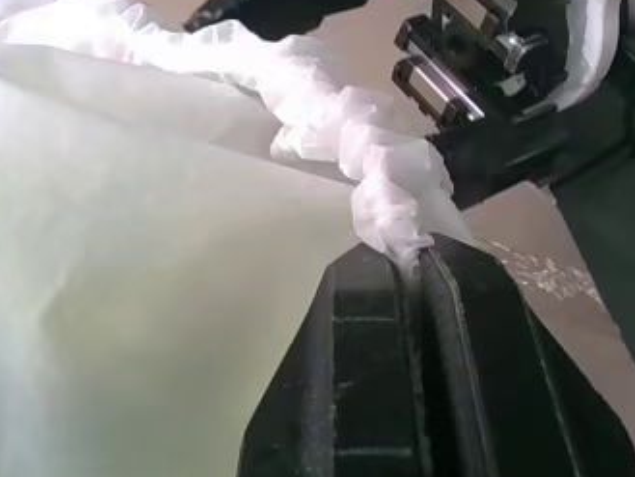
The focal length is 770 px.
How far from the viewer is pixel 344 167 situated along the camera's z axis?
0.11m

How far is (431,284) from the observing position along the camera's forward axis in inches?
3.22

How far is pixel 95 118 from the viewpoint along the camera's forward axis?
0.341 ft

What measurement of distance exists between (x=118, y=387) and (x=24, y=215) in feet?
0.08

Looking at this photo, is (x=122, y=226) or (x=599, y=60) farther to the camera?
(x=599, y=60)

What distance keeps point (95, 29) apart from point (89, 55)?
0.01 metres

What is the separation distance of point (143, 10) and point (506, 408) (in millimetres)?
108

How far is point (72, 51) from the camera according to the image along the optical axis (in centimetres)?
12.4

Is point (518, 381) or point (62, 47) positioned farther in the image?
point (62, 47)

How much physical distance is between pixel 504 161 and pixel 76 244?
5.57 inches

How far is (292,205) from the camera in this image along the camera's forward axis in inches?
4.31

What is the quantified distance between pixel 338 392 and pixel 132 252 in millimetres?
43

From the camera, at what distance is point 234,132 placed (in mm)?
118

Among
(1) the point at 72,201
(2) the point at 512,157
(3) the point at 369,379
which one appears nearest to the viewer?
(3) the point at 369,379

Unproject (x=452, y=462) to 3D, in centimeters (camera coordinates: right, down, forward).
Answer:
(1.1, 1.9, 6.4)

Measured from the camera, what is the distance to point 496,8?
21.1cm

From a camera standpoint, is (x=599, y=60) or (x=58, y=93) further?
(x=599, y=60)

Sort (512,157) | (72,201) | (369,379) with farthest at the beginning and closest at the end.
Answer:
1. (512,157)
2. (72,201)
3. (369,379)

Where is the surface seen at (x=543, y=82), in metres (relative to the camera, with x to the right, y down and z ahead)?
(0.066, -0.046, 0.222)

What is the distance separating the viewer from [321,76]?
12.3 cm

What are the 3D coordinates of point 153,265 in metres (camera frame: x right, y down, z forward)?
(-0.021, 0.003, 0.098)

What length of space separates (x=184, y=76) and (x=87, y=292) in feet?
0.15

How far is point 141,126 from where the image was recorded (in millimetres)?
109
